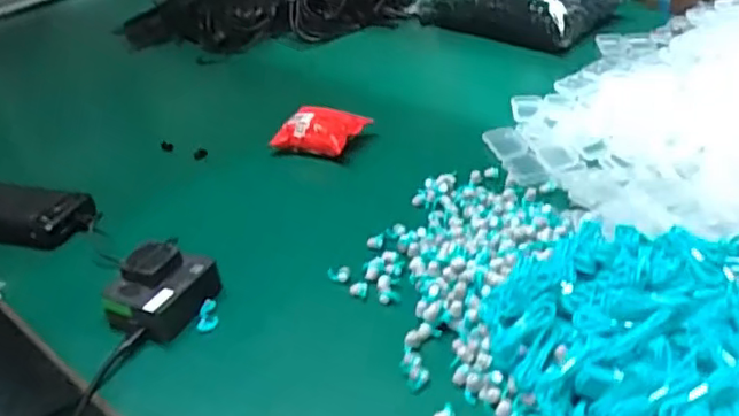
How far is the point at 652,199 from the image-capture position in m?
0.622

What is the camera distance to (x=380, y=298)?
1.928 feet

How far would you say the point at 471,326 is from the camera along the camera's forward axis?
53.3 cm

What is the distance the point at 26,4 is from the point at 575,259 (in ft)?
5.022

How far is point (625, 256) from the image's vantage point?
504mm

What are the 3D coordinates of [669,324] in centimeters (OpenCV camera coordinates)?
(18.4, 7.1, 42.9)

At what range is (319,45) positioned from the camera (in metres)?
1.156

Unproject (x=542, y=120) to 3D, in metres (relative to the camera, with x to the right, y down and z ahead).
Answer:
(0.198, -0.101, 0.804)

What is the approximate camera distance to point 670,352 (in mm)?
416

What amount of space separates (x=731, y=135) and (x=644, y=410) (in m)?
0.432

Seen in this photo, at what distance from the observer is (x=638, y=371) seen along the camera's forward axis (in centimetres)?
39.7

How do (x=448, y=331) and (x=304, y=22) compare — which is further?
(x=304, y=22)

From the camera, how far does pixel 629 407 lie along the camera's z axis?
1.297 ft

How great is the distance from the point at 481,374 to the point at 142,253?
306 mm

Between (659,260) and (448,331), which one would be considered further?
(448,331)

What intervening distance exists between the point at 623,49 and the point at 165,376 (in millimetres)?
767

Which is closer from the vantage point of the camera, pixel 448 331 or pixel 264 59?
pixel 448 331

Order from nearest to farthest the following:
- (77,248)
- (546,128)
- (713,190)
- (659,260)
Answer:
1. (659,260)
2. (713,190)
3. (77,248)
4. (546,128)

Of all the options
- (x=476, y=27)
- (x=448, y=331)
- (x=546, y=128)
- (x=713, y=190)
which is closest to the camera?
(x=448, y=331)

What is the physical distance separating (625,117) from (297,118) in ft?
1.219

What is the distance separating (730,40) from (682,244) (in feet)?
1.508

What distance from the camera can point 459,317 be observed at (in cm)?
54.1

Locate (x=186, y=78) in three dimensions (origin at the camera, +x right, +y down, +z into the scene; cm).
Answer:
(-30.9, -21.8, 118.1)
